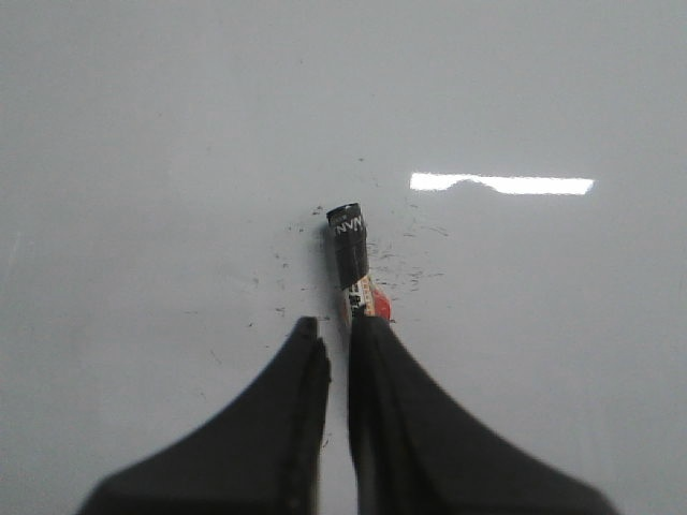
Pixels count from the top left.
What's the distance to the spot at [342, 106] from the camera position, in inches? Tell me briefly. -> The estimated depth of the spot at [342, 106] from the camera is 12.6 inches.
Please verify whether the lens is less than 1 inch from the spot at [258, 425]. -> no
From the camera, how far is the spot at [457, 281], in inches? Tell me briefly. -> The spot at [457, 281] lies at roughly 12.7 inches from the camera.
